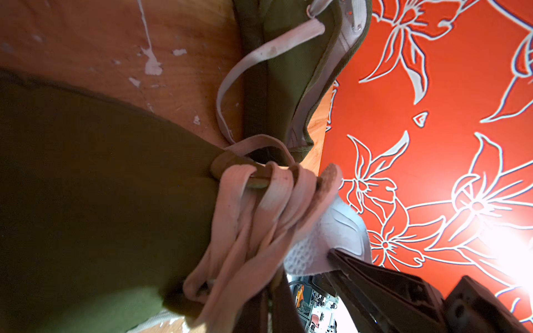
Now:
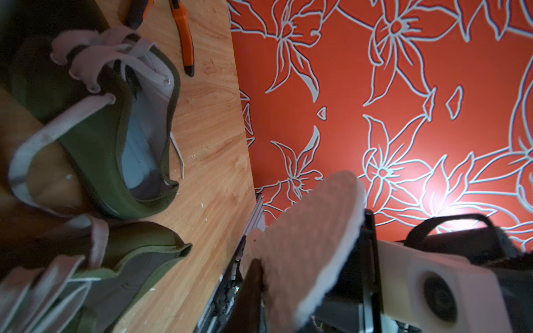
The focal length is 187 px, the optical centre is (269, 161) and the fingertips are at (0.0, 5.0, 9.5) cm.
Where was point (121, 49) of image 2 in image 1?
out of view
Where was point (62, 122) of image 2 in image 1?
[291, 38]
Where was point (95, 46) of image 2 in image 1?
out of view
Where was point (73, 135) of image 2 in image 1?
[280, 60]
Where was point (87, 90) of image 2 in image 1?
[307, 14]
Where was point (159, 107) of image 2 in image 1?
[334, 58]
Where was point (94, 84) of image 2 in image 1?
[320, 8]
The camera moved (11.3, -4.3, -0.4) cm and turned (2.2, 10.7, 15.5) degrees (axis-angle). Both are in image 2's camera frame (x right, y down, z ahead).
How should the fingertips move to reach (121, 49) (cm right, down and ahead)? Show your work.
Same point in image 1: out of view, so can't triangulate
Depth by eye ~ 14.2 cm
Right of the camera ~ -11.3 cm
Down from the camera ~ -8.0 cm
From the fingertips = (right, down, depth) - fingertips = (-11.3, -8.0, 14.2) - (0.0, 5.0, 9.5) = (-11.3, -13.0, 4.7) cm
Would the fingertips close on that exact spot? no
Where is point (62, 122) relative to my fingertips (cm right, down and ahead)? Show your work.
Same point in image 1: (291, 38)
Lens distortion: small
Without the rotation = (291, 38) rotated by (-2.2, -10.7, -15.5) degrees = (224, 50)
Disparity in x = 224 - 62 = 162 px
Pixels from centre = 224 - 269 = -45 px
Depth = (focal length * move right - pixels from centre * move ahead) / disparity = (187 * 11.3 - (-45) * (-0.4)) / 162 = (2113.1 - 18) / 162 = 2095.1 / 162 = 12.9 cm
Right of the camera ~ -14.3 cm
Down from the camera ~ -2.5 cm
From the fingertips = (right, down, depth) - fingertips = (-14.3, -2.5, 12.9) - (0.0, 5.0, 9.5) = (-14.3, -7.5, 3.4) cm
Would the fingertips close on that exact spot? no
